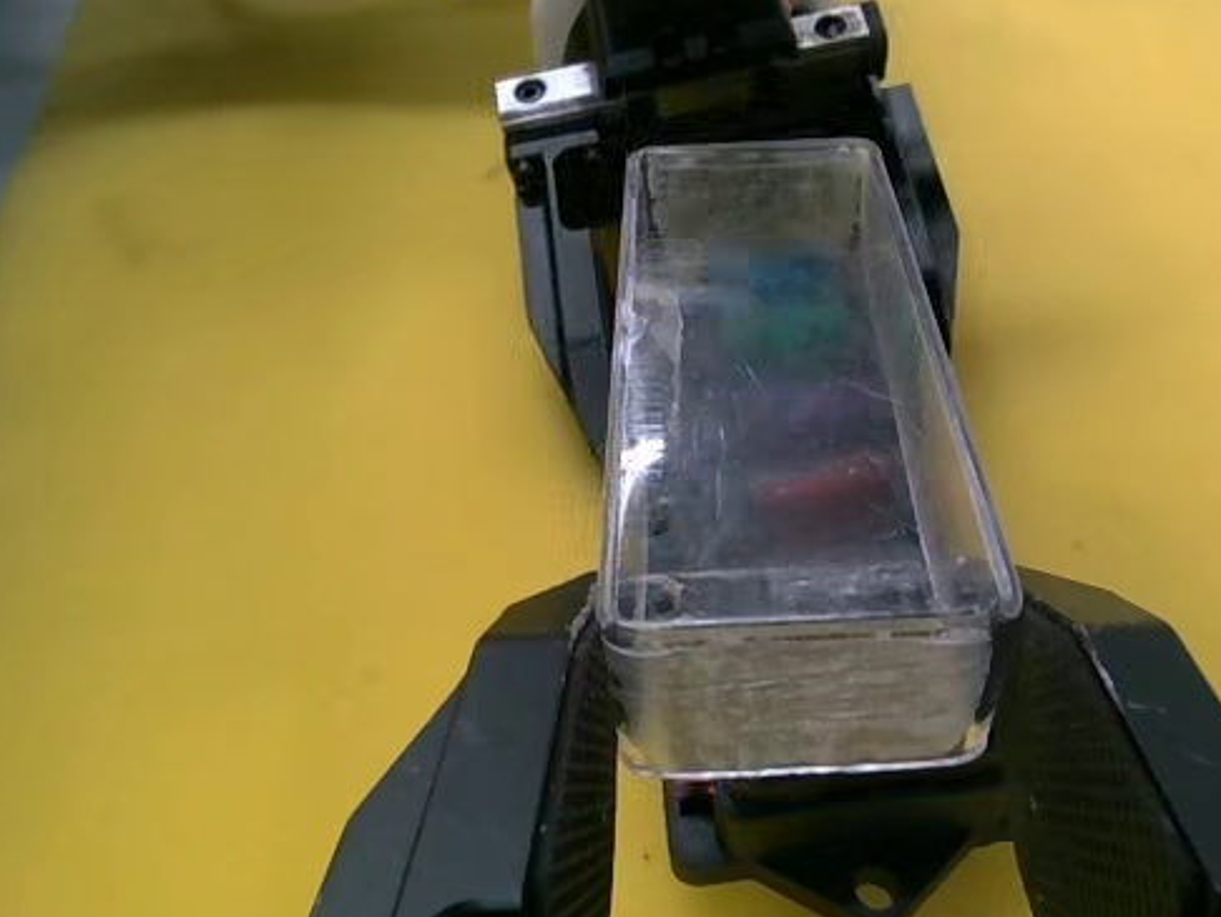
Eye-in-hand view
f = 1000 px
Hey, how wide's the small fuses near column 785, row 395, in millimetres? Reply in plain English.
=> To grasp the small fuses near column 785, row 395, the gripper must open about 36 millimetres.
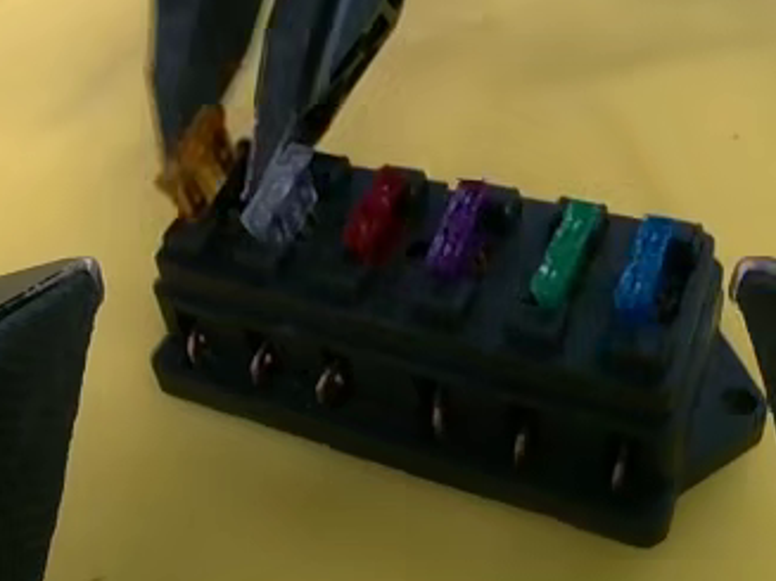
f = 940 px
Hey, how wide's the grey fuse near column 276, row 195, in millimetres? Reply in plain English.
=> To grasp the grey fuse near column 276, row 195, the gripper must open about 10 millimetres.
